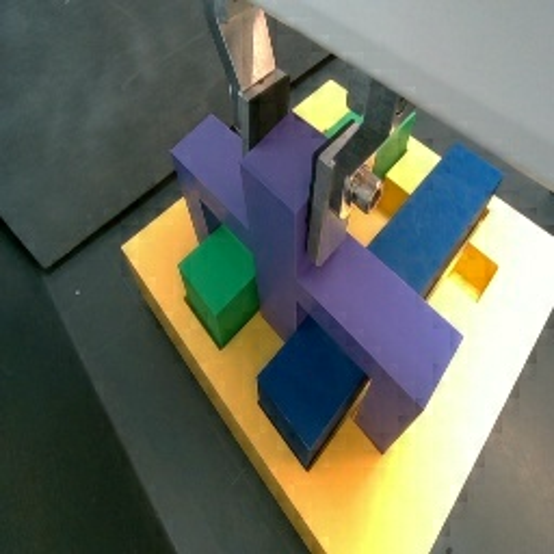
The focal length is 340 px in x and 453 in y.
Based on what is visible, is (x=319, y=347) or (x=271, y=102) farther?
(x=319, y=347)

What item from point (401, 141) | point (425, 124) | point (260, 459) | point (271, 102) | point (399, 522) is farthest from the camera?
point (425, 124)

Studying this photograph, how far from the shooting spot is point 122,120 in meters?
0.319

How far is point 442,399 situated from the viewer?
0.191 meters

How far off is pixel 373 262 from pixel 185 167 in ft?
0.341

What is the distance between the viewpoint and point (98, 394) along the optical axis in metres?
0.252

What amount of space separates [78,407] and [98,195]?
0.156 m

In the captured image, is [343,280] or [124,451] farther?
[124,451]

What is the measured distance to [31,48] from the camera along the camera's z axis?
0.925ft

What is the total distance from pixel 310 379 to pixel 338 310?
4.0cm

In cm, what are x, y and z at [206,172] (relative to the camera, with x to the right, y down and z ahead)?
(-3.3, -4.2, 17.7)

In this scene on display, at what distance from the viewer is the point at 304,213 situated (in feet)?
0.406

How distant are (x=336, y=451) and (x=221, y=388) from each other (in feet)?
0.225

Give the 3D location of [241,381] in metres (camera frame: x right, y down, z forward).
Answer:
(-0.017, 0.045, 0.198)

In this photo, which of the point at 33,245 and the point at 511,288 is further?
the point at 33,245

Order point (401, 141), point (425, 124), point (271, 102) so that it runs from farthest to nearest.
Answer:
point (425, 124), point (401, 141), point (271, 102)

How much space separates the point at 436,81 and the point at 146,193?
32.4cm

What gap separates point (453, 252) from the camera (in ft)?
0.689

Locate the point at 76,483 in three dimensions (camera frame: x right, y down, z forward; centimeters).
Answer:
(-10.1, 8.0, 17.5)

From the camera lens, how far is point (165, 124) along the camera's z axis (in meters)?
0.340

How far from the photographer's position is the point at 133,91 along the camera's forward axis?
0.323 meters

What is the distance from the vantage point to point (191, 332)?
0.698 feet

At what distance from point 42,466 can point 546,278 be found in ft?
1.017
